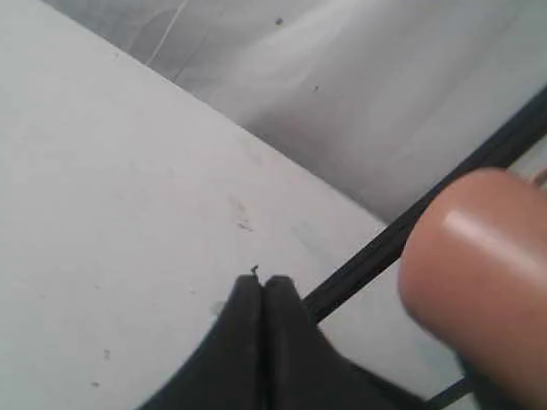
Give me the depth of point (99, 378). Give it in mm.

Its depth is about 309 mm.

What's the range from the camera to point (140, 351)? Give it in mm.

345 mm or so.

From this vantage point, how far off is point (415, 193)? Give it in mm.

The depth is 948 mm.

